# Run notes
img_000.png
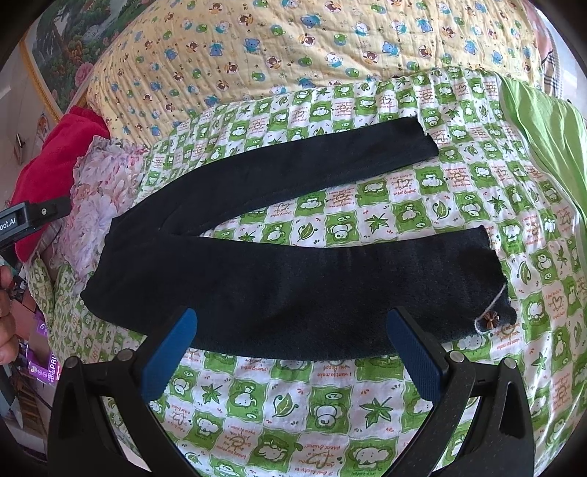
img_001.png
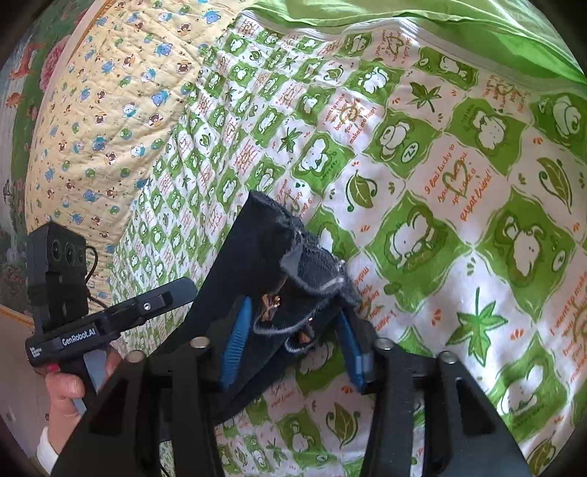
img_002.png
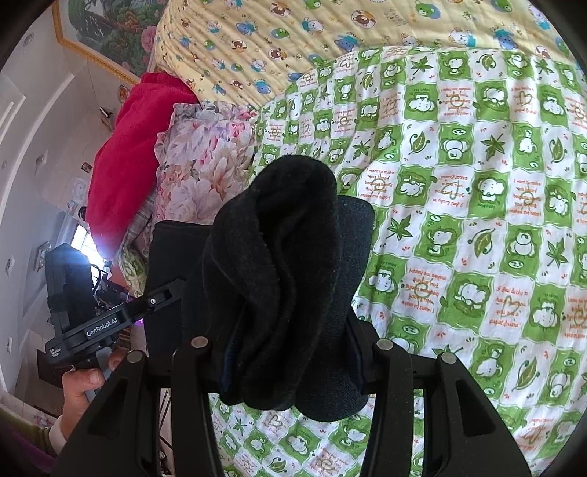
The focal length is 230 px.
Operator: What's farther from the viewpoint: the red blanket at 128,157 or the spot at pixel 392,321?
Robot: The red blanket at 128,157.
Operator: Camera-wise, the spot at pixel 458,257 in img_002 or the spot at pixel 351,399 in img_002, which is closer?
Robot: The spot at pixel 351,399 in img_002.
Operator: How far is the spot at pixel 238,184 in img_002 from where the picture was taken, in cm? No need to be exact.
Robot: Approx. 44 centimeters.
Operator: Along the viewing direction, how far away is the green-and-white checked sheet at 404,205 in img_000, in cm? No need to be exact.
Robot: Approx. 24 centimeters.
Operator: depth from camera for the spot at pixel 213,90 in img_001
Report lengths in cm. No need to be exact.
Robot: Approx. 29 centimeters.
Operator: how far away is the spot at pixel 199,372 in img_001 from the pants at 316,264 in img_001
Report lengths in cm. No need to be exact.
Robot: Approx. 7 centimeters.
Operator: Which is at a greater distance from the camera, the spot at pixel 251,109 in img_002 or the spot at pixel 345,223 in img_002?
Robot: The spot at pixel 251,109 in img_002.
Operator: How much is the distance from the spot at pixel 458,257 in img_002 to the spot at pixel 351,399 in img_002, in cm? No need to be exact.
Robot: Approx. 14 centimeters.
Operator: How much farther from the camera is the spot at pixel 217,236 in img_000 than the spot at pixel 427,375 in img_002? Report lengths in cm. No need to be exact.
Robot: 25 centimeters.
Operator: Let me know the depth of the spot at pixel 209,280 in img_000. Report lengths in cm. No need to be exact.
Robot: Approx. 26 centimeters.
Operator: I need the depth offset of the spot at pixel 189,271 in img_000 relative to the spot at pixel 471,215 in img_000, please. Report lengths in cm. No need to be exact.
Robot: Approx. 9 centimeters.
